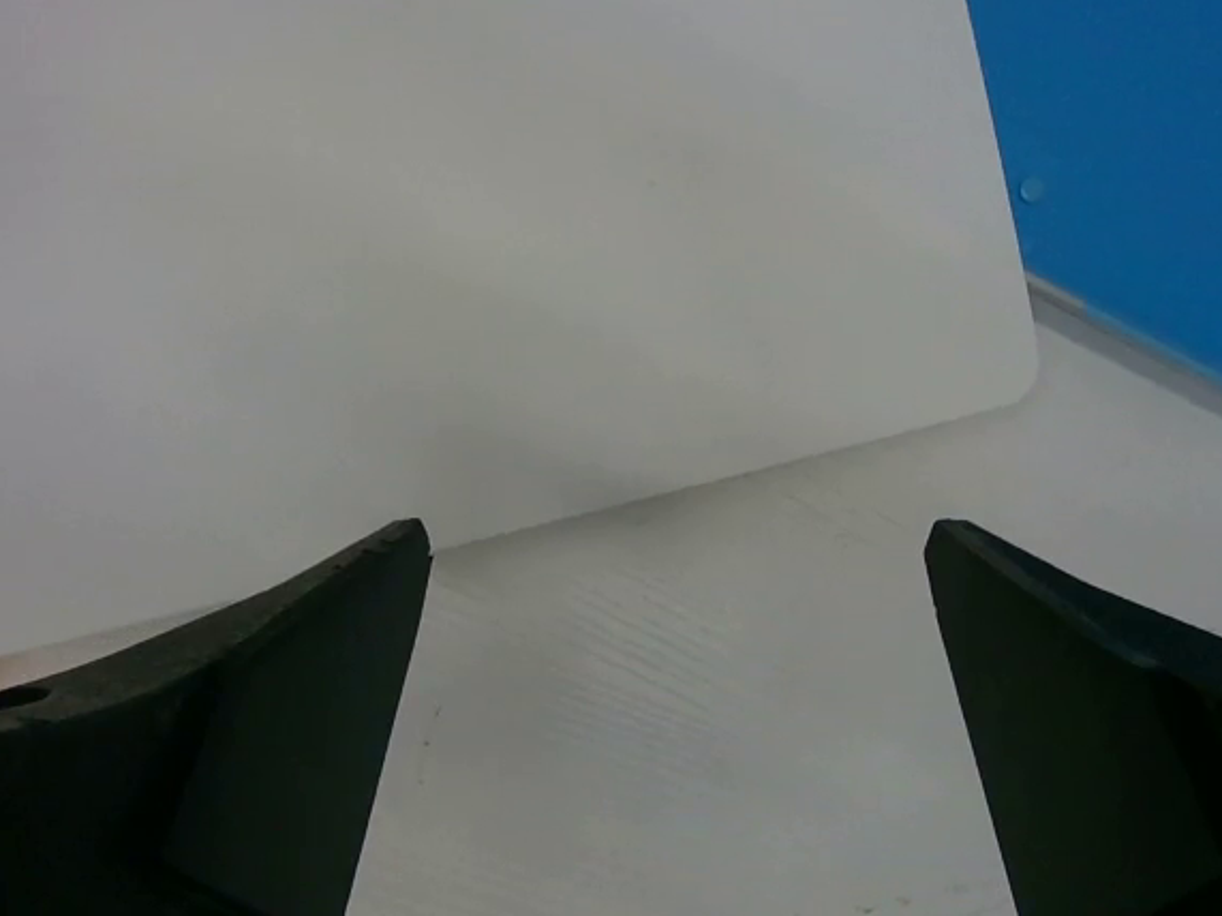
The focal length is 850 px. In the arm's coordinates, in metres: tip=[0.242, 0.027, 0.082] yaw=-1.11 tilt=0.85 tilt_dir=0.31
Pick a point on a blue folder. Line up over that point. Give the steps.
Blue folder: at (1169, 105)
Spot straight below the gripper: (621, 488)
Error right in the picture ≈ 0.174 m
Error up in the picture ≈ 0.118 m
Picture right, in the arm's axes = (cos(yaw), sin(yaw)) = (cos(-1.11), sin(-1.11)) = (0.445, -0.896)
Picture up, in the arm's axes = (-sin(yaw), cos(yaw)) = (0.896, 0.445)
Move = error right × picture right + error up × picture up = 0.174 × (0.445, -0.896) + 0.118 × (0.896, 0.445) = (0.183, -0.103) m
New position = tip + move = (0.242, 0.027) + (0.183, -0.103) = (0.425, -0.076) m
Length of the move = √(0.183² + (-0.103)²) = 0.210 m
Lined up before the move (within 0.02 m)? 0.210 ≥ 0.02, so no
